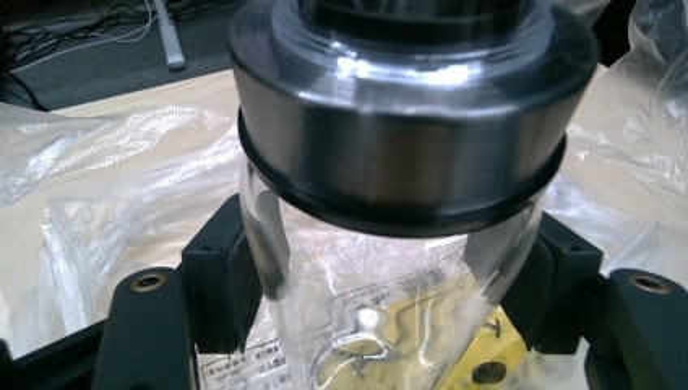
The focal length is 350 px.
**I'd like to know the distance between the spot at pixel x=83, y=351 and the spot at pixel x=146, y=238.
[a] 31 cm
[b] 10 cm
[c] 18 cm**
c

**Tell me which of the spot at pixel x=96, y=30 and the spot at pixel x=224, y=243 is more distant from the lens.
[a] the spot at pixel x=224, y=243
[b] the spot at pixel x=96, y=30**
b

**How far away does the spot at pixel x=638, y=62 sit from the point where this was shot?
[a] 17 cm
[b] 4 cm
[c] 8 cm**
a

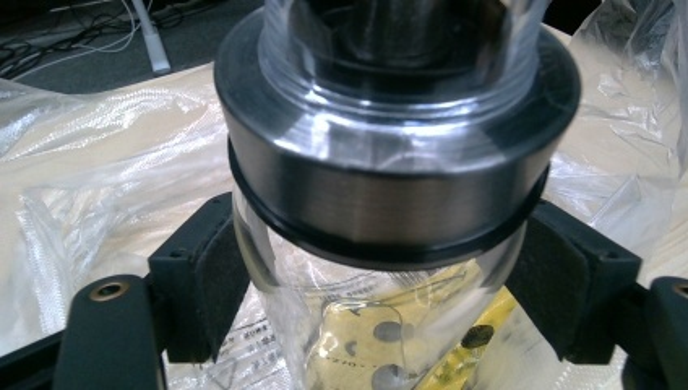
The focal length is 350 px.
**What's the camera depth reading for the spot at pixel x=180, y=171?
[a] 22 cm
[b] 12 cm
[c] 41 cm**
a

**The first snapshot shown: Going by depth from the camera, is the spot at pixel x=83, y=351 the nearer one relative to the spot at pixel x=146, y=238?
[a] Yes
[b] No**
a

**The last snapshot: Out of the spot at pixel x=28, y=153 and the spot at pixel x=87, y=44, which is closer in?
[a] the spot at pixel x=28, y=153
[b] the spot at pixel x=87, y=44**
a

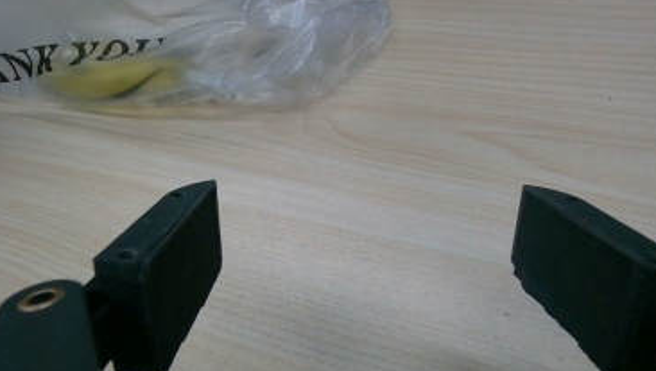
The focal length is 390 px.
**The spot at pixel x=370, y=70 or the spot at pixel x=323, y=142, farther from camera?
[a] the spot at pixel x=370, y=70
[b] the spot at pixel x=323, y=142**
a

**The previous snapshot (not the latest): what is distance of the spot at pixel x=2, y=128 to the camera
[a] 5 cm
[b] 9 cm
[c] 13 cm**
c

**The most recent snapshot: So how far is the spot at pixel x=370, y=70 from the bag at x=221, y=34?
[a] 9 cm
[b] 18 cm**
a

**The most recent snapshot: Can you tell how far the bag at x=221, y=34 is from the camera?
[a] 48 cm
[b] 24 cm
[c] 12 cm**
b

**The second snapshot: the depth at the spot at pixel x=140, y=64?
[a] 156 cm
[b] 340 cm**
a

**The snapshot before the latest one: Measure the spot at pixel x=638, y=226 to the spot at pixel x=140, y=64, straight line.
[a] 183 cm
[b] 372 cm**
a

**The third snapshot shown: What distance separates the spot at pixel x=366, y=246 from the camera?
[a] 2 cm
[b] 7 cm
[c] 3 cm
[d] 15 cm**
d

